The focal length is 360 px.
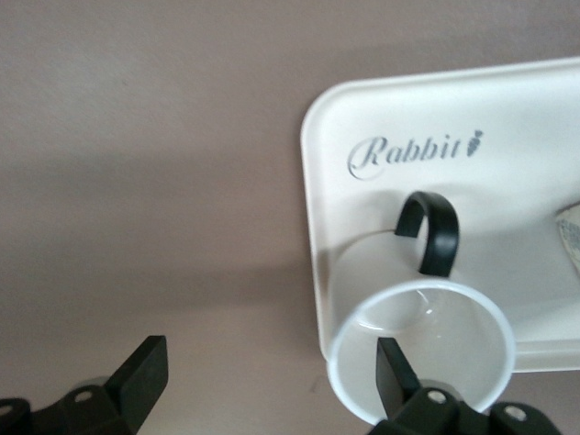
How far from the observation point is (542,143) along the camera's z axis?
0.736ft

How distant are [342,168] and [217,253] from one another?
11.1cm

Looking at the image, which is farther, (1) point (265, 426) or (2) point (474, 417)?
(1) point (265, 426)

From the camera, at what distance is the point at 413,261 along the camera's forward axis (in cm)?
19.6

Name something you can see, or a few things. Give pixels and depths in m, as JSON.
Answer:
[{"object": "white black-handled mug", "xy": [420, 361], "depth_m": 0.238}]

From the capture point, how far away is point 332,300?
21.7 cm

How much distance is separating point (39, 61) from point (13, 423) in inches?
8.96

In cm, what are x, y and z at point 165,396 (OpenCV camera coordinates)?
(-11.0, 15.8, 31.0)

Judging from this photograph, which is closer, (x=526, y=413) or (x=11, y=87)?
(x=526, y=413)

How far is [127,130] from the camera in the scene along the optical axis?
0.24m

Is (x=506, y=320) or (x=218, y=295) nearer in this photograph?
(x=506, y=320)

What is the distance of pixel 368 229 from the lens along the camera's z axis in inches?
9.78

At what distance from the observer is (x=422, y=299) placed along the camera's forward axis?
0.26 meters

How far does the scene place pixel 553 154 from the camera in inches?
8.90

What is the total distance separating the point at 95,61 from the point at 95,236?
123 mm

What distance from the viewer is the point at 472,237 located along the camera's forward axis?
9.67 inches

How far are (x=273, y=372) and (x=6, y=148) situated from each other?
0.26m

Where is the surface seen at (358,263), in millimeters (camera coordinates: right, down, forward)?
(42, 28, 217)
